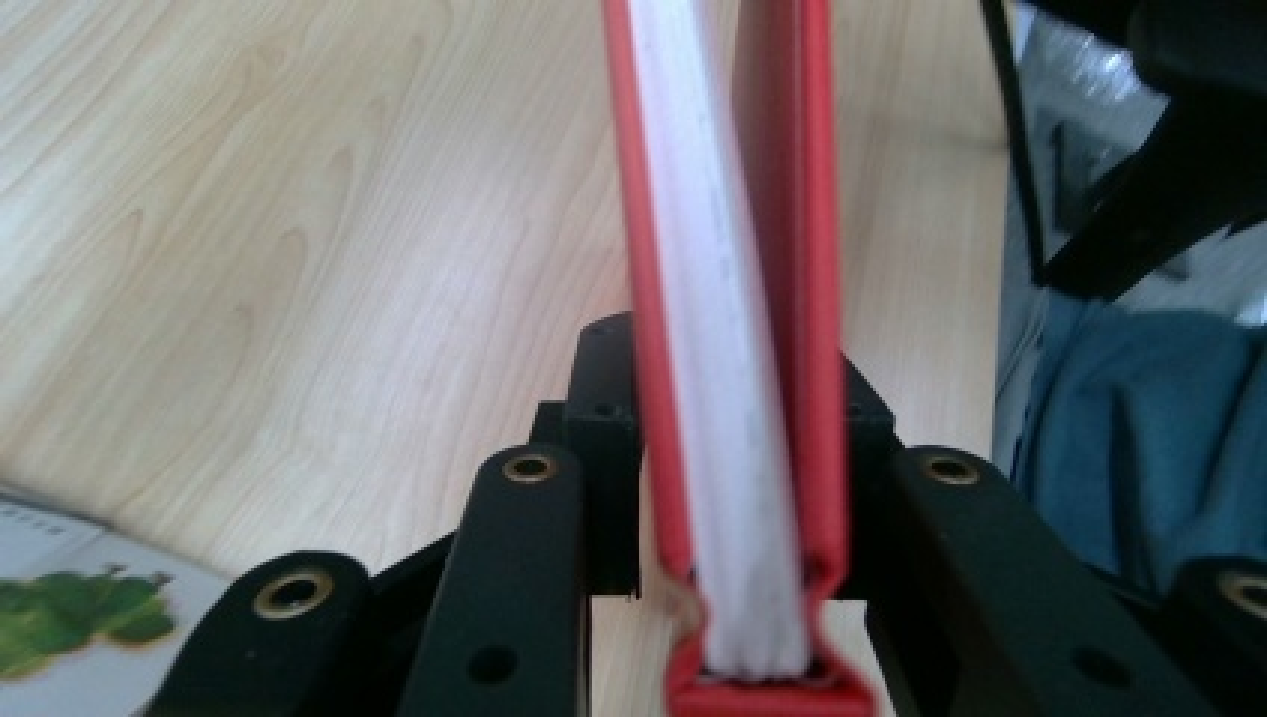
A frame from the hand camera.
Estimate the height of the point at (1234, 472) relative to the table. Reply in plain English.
Relative to the table, the height of the point at (1234, 472) is 0.053 m.
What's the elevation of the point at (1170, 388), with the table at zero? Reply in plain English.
Relative to the table, the height of the point at (1170, 388) is 0.035 m.
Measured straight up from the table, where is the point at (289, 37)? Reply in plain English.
The point at (289, 37) is 0.000 m above the table.
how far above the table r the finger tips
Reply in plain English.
To bring its tips level with the table, the hand must descend 0.176 m.
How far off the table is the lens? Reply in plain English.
The lens's height over the table is 0.276 m.
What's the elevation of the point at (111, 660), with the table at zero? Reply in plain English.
The point at (111, 660) is 0.056 m above the table.
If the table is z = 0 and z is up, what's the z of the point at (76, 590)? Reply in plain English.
Measured up from the table, the point at (76, 590) is at 0.038 m.
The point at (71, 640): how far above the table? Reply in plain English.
The point at (71, 640) is 0.054 m above the table.
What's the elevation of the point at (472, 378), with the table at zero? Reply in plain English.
Measured up from the table, the point at (472, 378) is at 0.000 m.
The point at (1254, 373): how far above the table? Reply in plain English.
The point at (1254, 373) is 0.057 m above the table.
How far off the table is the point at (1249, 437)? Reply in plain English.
The point at (1249, 437) is 0.056 m above the table.
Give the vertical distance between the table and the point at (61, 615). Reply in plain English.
Measured up from the table, the point at (61, 615) is at 0.048 m.
